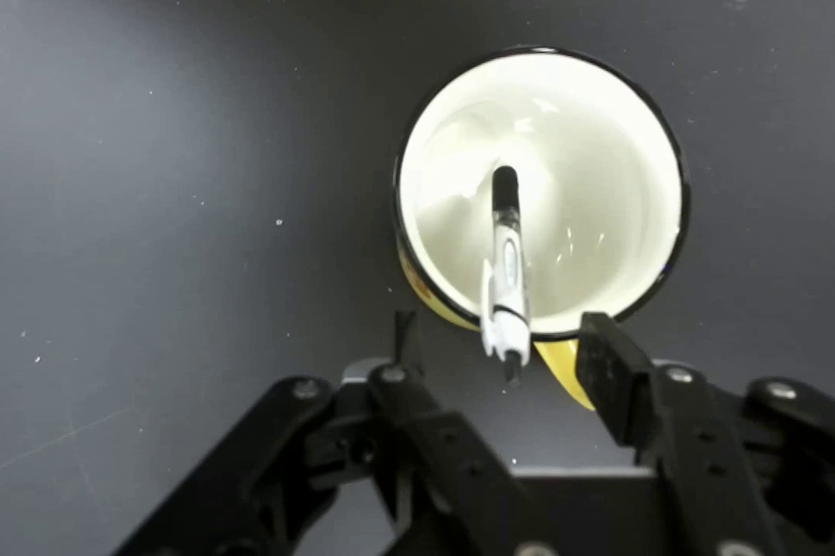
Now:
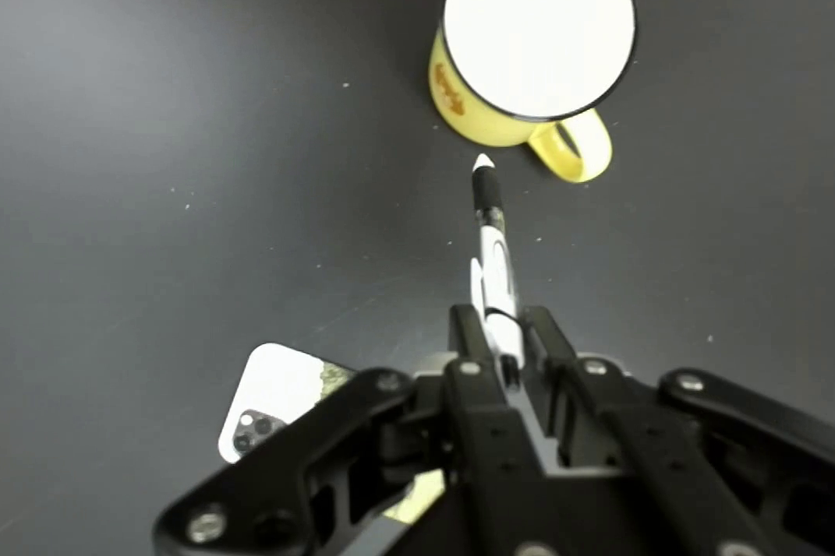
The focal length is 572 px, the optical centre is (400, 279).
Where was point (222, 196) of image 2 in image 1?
[87, 351]
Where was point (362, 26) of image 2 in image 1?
[310, 152]
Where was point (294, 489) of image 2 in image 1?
on the gripper
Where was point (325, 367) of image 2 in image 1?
out of view
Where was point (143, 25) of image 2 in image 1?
[30, 121]
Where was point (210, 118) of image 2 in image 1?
[91, 246]
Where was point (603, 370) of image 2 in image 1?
on the gripper
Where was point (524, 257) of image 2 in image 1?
hidden
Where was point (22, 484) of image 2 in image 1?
out of view
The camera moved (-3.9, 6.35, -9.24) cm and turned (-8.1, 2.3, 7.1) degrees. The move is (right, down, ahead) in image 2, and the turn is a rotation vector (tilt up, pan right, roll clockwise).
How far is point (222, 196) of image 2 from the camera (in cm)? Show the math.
Same point in image 1: (87, 351)
Lens distortion: small
With the camera's turn undone = (87, 351) rotated by (8.1, -2.3, -7.1) degrees = (67, 311)
Shift in x = 67 − 222 = -155 px
Pixels from centre = 67 − 400 = -333 px
Depth = (focal length × move right − pixels from centre × move ahead) / shift = (572 × (-3.9) − (-333) × (-9.24)) / (-155) = (-2230.8 − 3076.92) / (-155) = -5307.72 / (-155) = 34.2 cm
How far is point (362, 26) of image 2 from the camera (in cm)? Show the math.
Same point in image 1: (310, 152)
Lens distortion: small
With the camera's turn undone = (310, 152) rotated by (8.1, -2.3, -7.1) degrees = (261, 77)
Shift in x = 261 − 362 = -101 px
Pixels from centre = 261 − 400 = -139 px
Depth = (focal length × move right − pixels from centre × move ahead) / shift = (572 × (-3.9) − (-139) × (-9.24)) / (-101) = (-2230.8 − 1284.36) / (-101) = -3515.16 / (-101) = 34.8 cm
